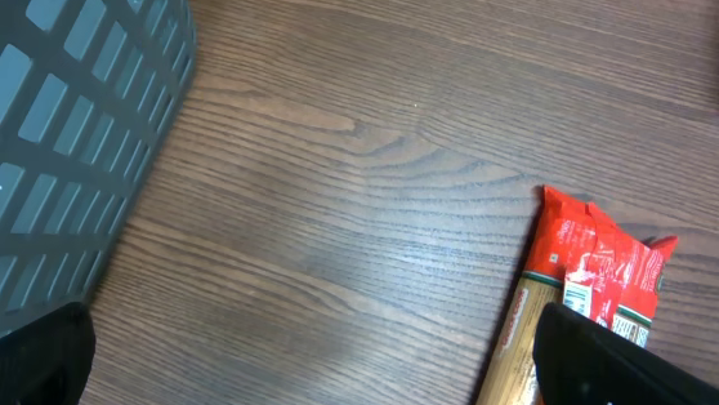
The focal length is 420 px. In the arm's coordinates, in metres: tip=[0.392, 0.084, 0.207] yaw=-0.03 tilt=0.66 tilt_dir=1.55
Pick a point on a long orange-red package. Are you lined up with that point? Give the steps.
Long orange-red package: pixel (583, 241)
Going straight down, the gripper lands at: (308, 286)
Offset right in the image ≈ 0.181 m
Offset up in the image ≈ 0.031 m
Image right, in the arm's axes = (cos(yaw), sin(yaw)) = (cos(-0.03), sin(-0.03)) = (1.000, -0.030)
Image up, in the arm's axes = (-sin(yaw), cos(yaw)) = (0.030, 1.000)
Move = offset right × image right + offset up × image up = 0.181 × (1.000, -0.030) + 0.031 × (0.030, 1.000) = (0.182, 0.026) m
New position = tip + move = (0.392, 0.084) + (0.182, 0.026) = (0.574, 0.110) m
Distance to move = √(0.182² + 0.026²) = 0.184 m
Lined up (within 0.02 m)? 0.184 ≥ 0.02, so no
